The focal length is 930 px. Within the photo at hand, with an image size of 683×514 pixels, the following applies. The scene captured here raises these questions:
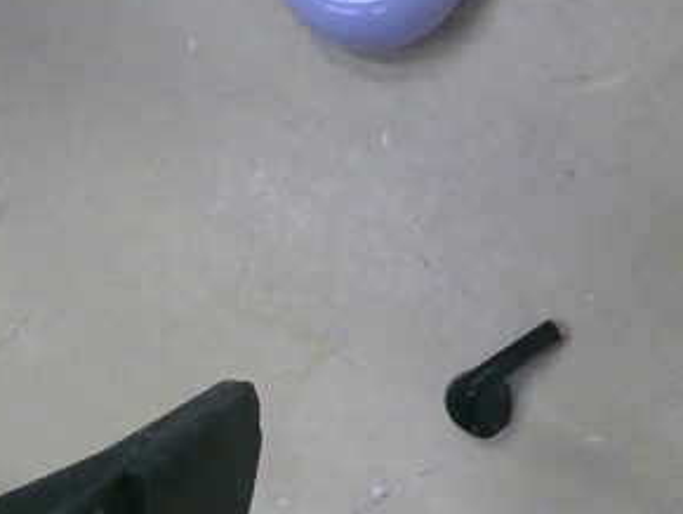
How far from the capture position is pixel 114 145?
25.6cm

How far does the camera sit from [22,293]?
26.3 centimetres

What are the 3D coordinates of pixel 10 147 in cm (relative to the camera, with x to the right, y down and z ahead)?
(-8.6, -2.9, 26.6)

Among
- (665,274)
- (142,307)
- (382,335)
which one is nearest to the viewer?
(665,274)

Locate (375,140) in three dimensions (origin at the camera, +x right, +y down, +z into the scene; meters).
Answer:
(0.009, -0.029, 0.232)

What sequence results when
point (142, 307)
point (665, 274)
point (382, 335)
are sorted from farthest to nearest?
point (142, 307), point (382, 335), point (665, 274)

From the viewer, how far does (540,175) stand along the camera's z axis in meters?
0.218

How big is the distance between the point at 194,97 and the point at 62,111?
38 millimetres

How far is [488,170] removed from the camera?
0.222 metres

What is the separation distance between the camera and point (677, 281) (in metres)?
0.206

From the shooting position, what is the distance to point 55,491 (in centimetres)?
10.4

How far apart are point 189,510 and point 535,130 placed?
0.435 feet

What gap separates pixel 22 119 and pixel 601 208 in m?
0.156

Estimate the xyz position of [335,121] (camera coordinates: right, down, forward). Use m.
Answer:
(-0.001, -0.034, 0.236)

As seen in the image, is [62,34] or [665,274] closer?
[665,274]

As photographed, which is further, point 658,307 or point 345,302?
point 345,302

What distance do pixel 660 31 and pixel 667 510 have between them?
11.2 cm

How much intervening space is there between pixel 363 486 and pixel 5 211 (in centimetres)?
12.1

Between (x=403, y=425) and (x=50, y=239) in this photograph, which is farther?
(x=50, y=239)

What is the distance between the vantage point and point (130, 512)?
10.6 cm

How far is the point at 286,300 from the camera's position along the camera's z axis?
238mm

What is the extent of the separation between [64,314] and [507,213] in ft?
0.394

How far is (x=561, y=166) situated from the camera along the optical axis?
21.7cm
